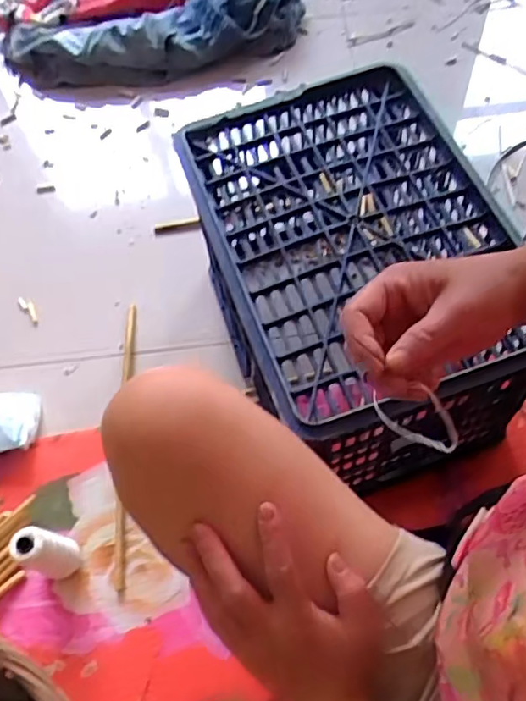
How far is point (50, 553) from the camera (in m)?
0.725
